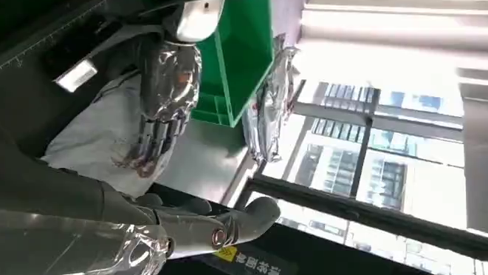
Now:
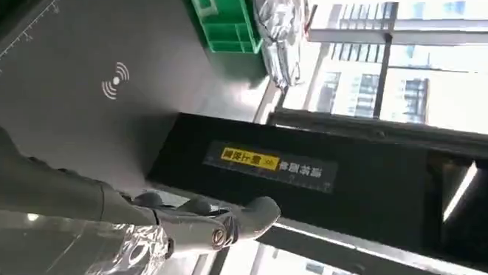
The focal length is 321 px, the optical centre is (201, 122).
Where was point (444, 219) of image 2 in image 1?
out of view
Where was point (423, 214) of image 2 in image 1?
out of view
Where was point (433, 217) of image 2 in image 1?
out of view
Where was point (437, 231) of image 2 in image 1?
out of view
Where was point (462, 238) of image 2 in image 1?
out of view
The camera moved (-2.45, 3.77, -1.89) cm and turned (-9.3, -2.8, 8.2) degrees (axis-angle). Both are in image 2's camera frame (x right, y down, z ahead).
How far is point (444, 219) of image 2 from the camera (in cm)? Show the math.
In image 1: out of view, so can't triangulate
Estimated depth ≈ 36.3 cm
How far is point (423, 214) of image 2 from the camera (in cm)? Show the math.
In image 1: out of view, so can't triangulate
Estimated depth ≈ 37.3 cm
